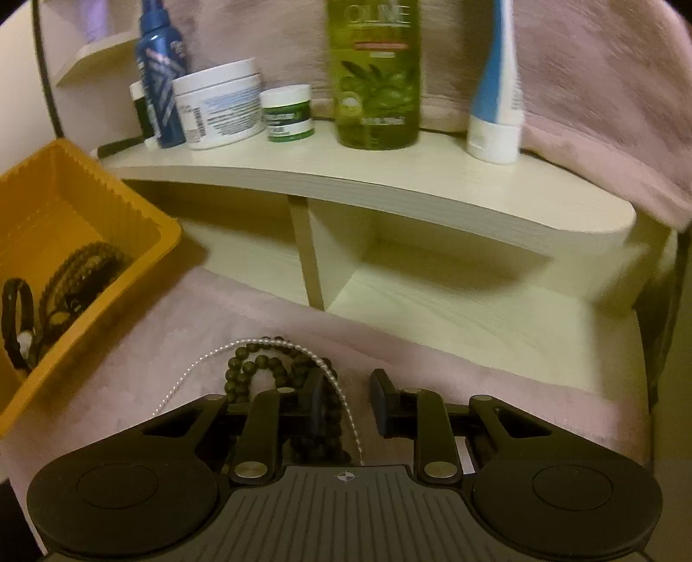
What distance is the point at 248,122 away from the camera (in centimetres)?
21.3

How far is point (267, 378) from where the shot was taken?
19.2 centimetres

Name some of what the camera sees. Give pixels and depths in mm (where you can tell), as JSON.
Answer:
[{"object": "thin pearl chain", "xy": [260, 341]}, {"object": "orange tray", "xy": [143, 242], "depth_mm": 249}, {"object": "shelf", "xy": [389, 195], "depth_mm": 140}, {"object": "pink cloth", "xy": [476, 372], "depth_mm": 184}, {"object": "dark bead strand", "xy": [277, 376]}, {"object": "dark band", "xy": [17, 320]}]

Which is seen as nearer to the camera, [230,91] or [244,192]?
[230,91]

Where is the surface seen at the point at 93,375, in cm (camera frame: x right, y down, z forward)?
(-20.0, 6.4, 19.9)

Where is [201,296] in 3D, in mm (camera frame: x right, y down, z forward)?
(-117, 1, 254)

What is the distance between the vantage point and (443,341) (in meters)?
0.210

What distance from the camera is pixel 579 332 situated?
202mm

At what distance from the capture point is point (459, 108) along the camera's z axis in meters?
0.173

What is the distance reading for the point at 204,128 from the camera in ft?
0.662

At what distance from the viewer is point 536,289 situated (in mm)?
238

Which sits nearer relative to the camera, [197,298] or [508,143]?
[508,143]

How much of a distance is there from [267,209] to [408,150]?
0.204 metres

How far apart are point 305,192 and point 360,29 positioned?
9.4 cm

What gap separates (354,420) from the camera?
0.555 ft

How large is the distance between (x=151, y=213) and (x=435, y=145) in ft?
0.750

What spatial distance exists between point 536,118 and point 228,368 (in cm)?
25.2

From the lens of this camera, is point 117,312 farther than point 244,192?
No
